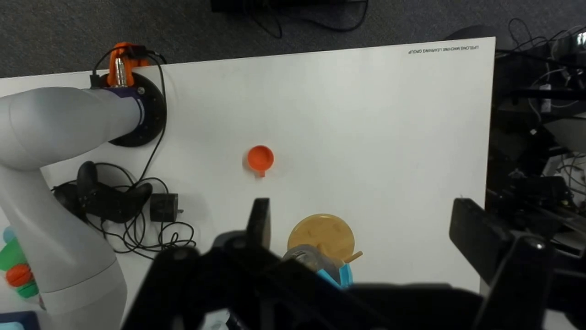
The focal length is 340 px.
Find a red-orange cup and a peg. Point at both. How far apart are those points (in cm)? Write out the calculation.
Red-orange cup: pixel (260, 157), depth ≈ 75.0 cm
Peg: pixel (355, 256), depth ≈ 83.5 cm
Gap in the image plane ≈ 33.4 cm
Depth gap = 83.5 - 75.0 = 8.5 cm
Total distance = √(gap in the image plane² + depth gap²) = √(33.4² + 8.5²) = 34.5 cm
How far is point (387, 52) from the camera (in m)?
0.724
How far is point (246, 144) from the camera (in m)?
0.762
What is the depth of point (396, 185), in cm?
80.7
